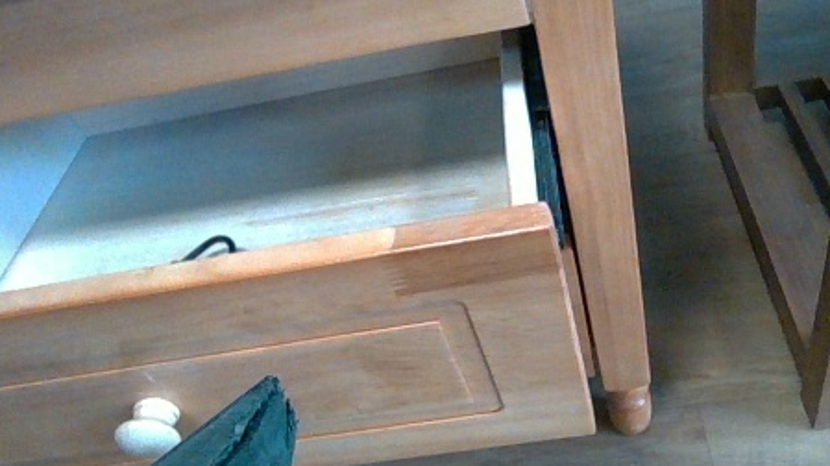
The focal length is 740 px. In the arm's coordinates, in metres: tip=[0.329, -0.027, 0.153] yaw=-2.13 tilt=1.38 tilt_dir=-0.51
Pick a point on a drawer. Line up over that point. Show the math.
Drawer: at (394, 282)
Going straight down, the gripper lands: below the image
Error right in the image ≈ -0.073 m
Error up in the image ≈ 0.129 m
Image right, in the arm's axes = (cos(yaw), sin(yaw)) = (cos(-2.13), sin(-2.13)) = (-0.531, -0.848)
Image up, in the arm's axes = (-sin(yaw), cos(yaw)) = (0.848, -0.531)
Move = error right × image right + error up × image up = -0.073 × (-0.531, -0.848) + 0.129 × (0.848, -0.531) = (0.148, -0.007) m
New position = tip + move = (0.329, -0.027) + (0.148, -0.007) = (0.477, -0.034) m
Length of the move = √(0.148² + (-0.007)²) = 0.148 m
Lined up already (within 0.02 m)? 0.148 ≥ 0.02, so no
